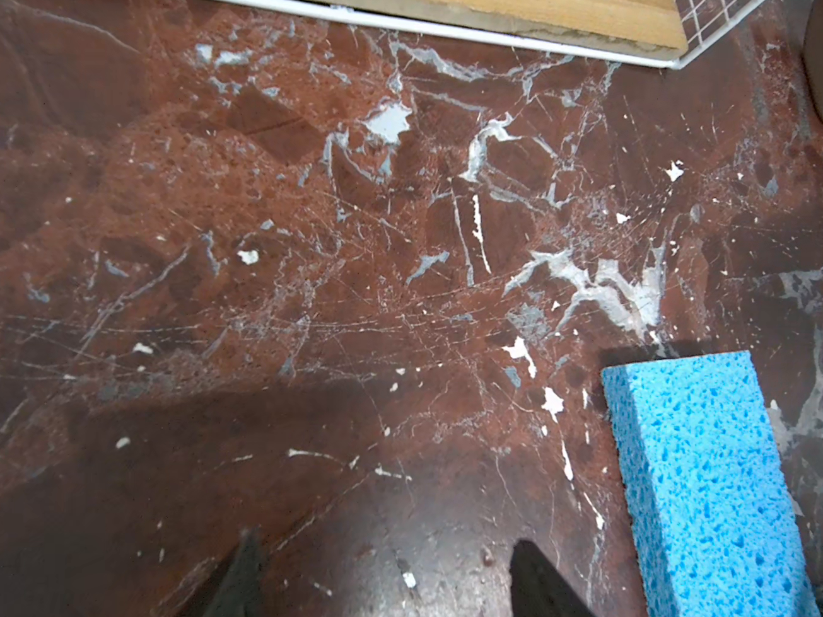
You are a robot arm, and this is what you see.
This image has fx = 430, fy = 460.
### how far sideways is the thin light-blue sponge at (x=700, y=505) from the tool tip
12.8 cm right, approximately.

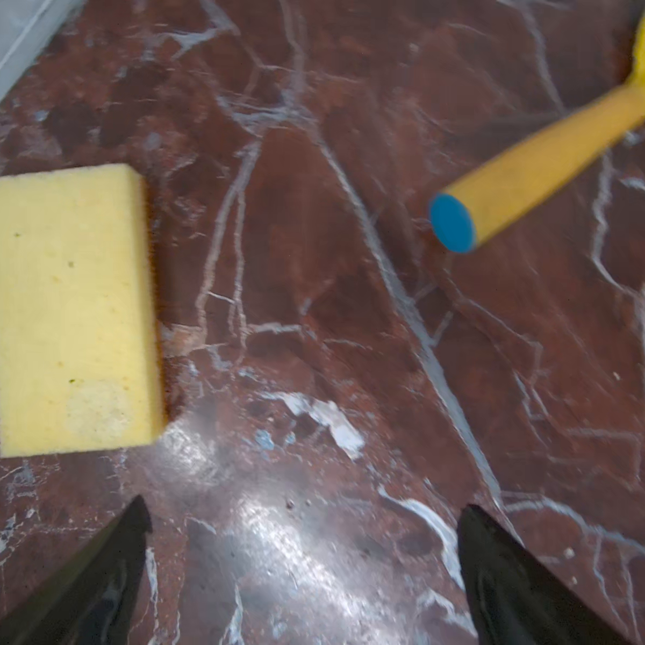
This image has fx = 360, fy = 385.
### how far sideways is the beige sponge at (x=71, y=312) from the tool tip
9.8 cm left, approximately.

